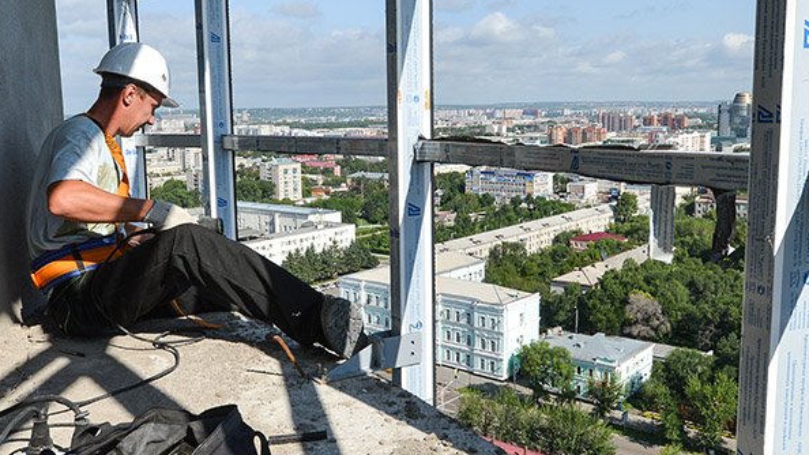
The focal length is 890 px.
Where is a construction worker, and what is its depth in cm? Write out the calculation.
Pixel: (157, 256)
Edges: (42, 145), (346, 357)
Size in the image = √((346 - 42)² + (357 - 145)²) = 371 px
Real size ≈ 107.2 cm
Depth = focal length · real size / size in the image = 890 · 107.2 / 371 = 257.2 cm
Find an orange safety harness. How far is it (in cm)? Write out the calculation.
Pixel: (89, 248)
Edges: (44, 289), (125, 160)
Size in the image = √((125 - 44)² + (289 - 160)²) = 152 px
Real size ≈ 46.0 cm
Depth = focal length · real size / size in the image = 890 · 46.0 / 152 = 269.3 cm
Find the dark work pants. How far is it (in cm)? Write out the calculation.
Pixel: (188, 285)
Edges: (53, 289), (319, 292)
Size in the image = √((319 - 53)² + (292 - 289)²) = 266 px
Real size ≈ 74.7 cm
Depth = focal length · real size / size in the image = 890 · 74.7 / 266 = 249.9 cm
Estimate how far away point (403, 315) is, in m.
2.65
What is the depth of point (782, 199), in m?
1.46
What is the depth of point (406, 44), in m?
2.53
